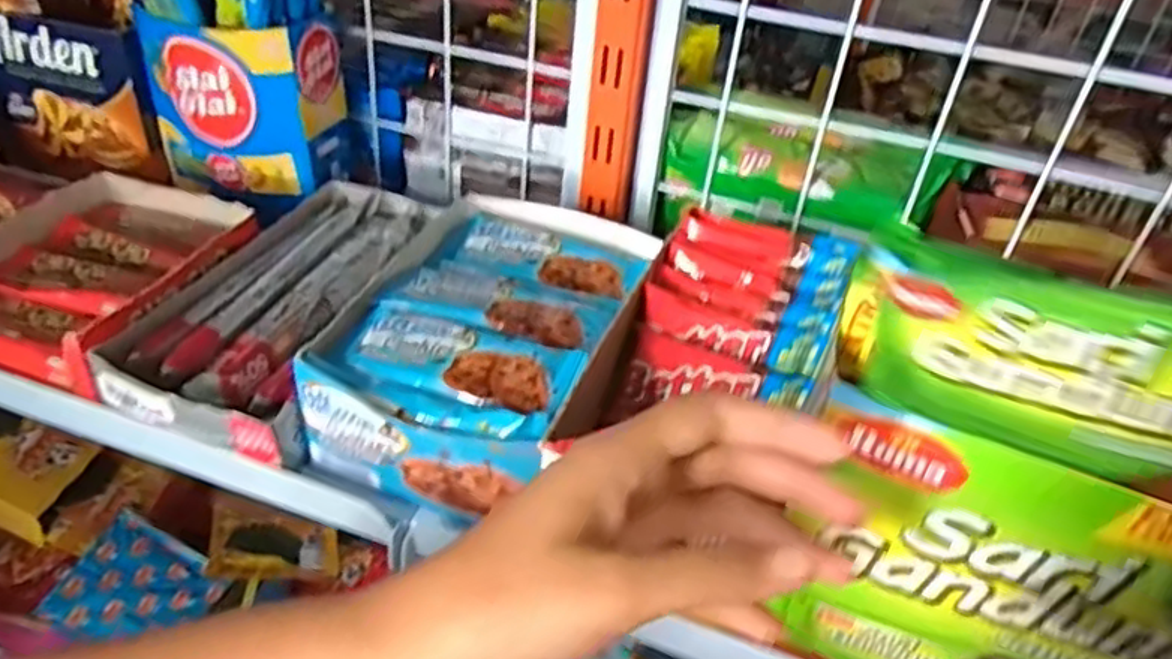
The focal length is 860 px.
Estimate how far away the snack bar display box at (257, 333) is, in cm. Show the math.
Endpoints: (341, 182), (199, 440)
Real span ≈ 17.9 cm
Span in the image = √((341 - 199)² + (440 - 182)²) = 294 px
Distance from the camera = focal length × real span / span in the image = 860 × 17.9 / 294 = 52.4 cm
